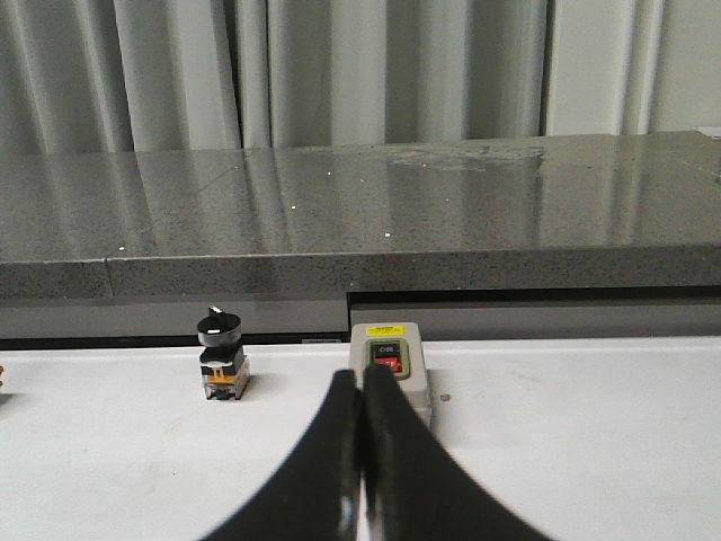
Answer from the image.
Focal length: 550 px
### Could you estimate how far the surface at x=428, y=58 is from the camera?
The camera is 42 inches from the surface at x=428, y=58.

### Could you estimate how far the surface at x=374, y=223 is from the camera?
The camera is 24 inches from the surface at x=374, y=223.

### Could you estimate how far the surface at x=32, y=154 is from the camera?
The camera is 45 inches from the surface at x=32, y=154.

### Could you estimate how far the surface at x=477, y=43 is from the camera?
The camera is 40 inches from the surface at x=477, y=43.

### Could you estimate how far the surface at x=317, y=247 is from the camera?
The camera is 21 inches from the surface at x=317, y=247.

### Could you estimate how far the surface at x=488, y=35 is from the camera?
The camera is 41 inches from the surface at x=488, y=35.

